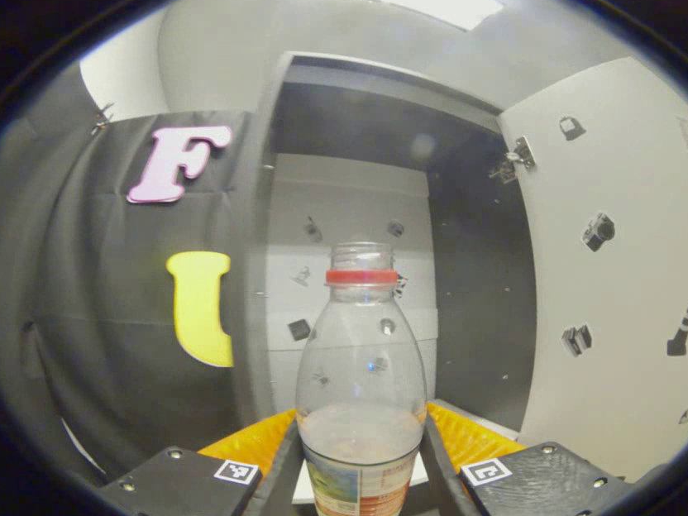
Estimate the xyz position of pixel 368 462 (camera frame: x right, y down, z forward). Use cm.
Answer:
(0.8, 9.6, 7.8)

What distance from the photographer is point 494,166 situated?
0.371m

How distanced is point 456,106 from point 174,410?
0.913 metres

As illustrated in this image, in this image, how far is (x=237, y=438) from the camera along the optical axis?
0.087m

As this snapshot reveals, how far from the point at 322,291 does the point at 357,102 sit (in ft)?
1.227

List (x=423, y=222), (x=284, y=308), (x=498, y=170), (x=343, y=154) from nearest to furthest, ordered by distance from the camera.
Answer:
(x=498, y=170) < (x=284, y=308) < (x=343, y=154) < (x=423, y=222)

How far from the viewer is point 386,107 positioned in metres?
0.323

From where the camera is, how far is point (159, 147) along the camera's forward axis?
0.627 meters

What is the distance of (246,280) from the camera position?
0.572ft

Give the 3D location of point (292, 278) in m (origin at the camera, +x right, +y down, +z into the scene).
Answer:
(-0.097, 0.042, 0.484)

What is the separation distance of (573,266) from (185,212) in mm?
818

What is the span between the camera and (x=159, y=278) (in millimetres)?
540

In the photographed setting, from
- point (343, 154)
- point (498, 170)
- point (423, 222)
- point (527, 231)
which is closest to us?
point (527, 231)

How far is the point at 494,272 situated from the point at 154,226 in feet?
2.598

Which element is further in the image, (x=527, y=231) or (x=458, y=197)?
(x=458, y=197)

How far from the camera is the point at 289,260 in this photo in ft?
1.609

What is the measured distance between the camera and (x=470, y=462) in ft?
0.200

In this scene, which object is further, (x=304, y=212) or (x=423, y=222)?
(x=423, y=222)

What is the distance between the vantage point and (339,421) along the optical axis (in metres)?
0.085

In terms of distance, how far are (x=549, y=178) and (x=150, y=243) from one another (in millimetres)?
839

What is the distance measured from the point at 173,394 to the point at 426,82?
33.92 inches

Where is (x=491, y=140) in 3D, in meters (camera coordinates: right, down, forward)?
(0.245, -0.235, 0.358)

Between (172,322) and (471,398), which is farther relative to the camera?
(172,322)
